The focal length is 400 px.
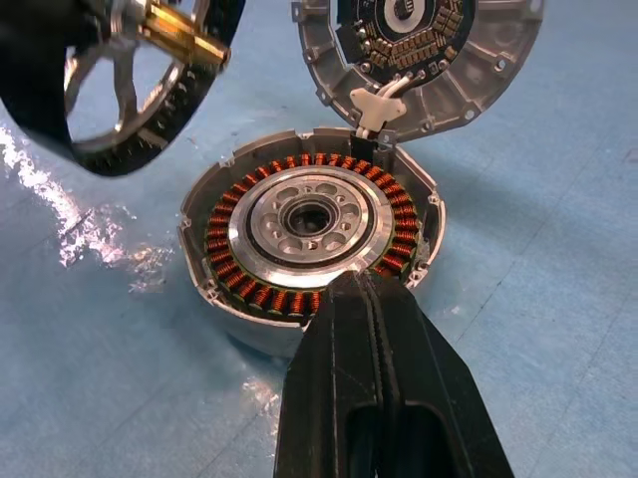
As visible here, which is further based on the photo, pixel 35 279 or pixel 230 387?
pixel 35 279

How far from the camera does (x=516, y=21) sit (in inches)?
4.84

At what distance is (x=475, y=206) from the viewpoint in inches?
7.15

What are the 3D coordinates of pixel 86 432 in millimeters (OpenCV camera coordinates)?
(-81, 69, 138)

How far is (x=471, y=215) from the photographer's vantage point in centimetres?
17.9

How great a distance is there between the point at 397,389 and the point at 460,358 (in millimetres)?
15

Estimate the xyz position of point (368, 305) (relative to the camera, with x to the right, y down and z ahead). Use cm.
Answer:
(1.1, 1.4, 8.0)

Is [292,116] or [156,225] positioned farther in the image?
[292,116]

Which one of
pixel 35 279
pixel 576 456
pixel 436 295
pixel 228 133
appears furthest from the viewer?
pixel 228 133

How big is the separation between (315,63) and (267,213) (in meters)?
0.069

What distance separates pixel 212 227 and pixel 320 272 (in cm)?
4.8

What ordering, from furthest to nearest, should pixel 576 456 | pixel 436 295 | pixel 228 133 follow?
pixel 228 133 → pixel 436 295 → pixel 576 456

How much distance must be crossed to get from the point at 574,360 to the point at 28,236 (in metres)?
0.249

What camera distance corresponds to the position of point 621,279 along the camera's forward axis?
0.153 meters

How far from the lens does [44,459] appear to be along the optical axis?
0.134 meters

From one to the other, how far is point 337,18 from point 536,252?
0.417 feet

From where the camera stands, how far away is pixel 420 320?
0.075m

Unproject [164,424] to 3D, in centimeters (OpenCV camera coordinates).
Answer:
(-5.2, 6.6, 13.7)

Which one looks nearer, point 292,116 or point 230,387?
point 230,387

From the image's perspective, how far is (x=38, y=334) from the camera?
0.536ft

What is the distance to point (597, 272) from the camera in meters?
0.156

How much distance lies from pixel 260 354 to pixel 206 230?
52mm

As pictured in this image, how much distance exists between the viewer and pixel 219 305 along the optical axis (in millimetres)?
129
